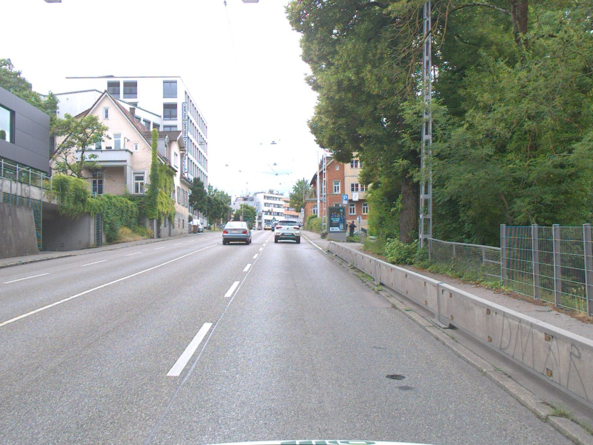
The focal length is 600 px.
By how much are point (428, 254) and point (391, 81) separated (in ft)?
17.8

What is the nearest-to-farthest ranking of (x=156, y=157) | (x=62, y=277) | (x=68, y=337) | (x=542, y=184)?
1. (x=68, y=337)
2. (x=542, y=184)
3. (x=62, y=277)
4. (x=156, y=157)

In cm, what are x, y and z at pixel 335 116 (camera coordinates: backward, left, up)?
(-1942, -125, 326)

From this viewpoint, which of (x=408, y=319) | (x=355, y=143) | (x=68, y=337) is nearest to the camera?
(x=68, y=337)

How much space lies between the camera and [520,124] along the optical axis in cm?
1511

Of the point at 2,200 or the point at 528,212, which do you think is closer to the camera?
the point at 528,212

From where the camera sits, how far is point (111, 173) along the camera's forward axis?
2291 inches

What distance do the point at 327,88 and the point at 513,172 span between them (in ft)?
20.7

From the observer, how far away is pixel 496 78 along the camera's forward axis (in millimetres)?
18128

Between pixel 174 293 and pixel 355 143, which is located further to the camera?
pixel 355 143

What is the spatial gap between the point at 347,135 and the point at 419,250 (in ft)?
19.4

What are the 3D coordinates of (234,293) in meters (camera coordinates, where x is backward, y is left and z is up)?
(-12.49, 1.29, -1.41)

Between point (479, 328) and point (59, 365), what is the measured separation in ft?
15.7

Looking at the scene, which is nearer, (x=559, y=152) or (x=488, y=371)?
(x=488, y=371)

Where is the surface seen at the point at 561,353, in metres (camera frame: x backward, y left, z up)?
(-5.06, -2.24, -1.05)

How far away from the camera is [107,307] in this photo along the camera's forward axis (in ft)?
34.0

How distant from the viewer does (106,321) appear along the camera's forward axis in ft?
29.6

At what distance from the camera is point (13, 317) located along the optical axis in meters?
9.35

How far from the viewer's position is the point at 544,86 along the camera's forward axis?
14.8m

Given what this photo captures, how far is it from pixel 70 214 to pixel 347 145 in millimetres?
24653

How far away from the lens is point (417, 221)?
20.9 metres

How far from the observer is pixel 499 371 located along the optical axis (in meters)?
5.97

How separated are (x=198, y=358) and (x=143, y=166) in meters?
53.7
